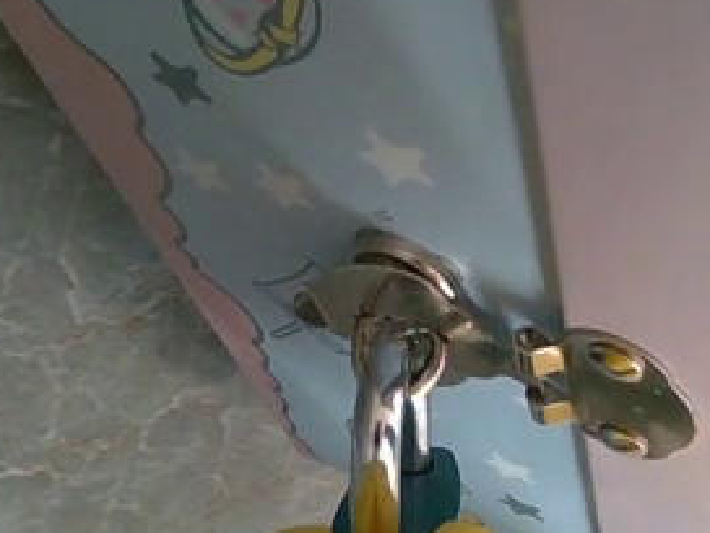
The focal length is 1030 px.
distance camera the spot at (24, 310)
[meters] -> The depth is 0.137 m.
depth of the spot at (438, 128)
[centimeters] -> Close to 7.2 cm.
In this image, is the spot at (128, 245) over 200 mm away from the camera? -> No.
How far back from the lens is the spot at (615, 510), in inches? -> Its depth is about 4.5 in.
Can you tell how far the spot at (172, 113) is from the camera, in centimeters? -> 9.1 cm, roughly.
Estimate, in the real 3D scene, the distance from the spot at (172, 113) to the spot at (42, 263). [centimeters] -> Around 5.4 cm, point to point.
